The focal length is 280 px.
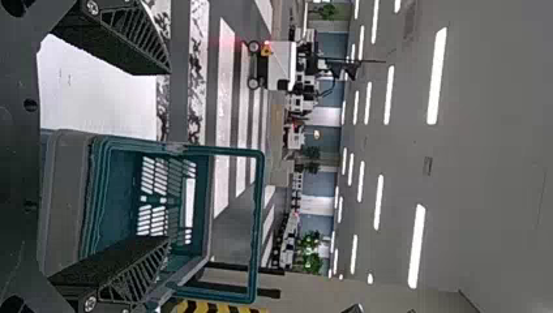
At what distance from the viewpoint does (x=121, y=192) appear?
0.487 metres

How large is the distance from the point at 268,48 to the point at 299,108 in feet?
16.789

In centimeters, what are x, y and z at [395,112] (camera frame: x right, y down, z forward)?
(235.8, -84.0, 558.2)

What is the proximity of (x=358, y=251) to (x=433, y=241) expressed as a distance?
477.7cm

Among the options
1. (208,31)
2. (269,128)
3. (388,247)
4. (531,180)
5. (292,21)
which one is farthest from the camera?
(292,21)

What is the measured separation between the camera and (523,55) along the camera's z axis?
2.271 meters

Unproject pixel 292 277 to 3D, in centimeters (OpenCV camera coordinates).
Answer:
(17.3, 130.5, 301.4)

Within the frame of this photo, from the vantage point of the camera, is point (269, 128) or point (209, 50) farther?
point (269, 128)

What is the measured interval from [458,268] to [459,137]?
1.407 m

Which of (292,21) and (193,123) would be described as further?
(292,21)

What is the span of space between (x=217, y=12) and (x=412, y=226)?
396.0cm

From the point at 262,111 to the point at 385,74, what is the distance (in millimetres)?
3106

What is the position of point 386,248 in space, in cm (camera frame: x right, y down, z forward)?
(213.5, 181.3, 546.5)

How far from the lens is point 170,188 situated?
49.9cm

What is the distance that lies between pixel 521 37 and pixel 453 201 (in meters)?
1.718

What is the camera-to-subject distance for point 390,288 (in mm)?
2894

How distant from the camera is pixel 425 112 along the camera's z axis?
414.2cm

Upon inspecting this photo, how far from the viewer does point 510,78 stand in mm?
2396

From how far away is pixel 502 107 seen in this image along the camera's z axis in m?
2.464

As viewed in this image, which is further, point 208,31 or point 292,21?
point 292,21

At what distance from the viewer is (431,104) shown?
3875mm

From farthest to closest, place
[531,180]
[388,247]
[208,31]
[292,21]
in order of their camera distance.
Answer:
[292,21] > [388,247] > [208,31] > [531,180]

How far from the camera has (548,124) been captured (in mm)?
1978
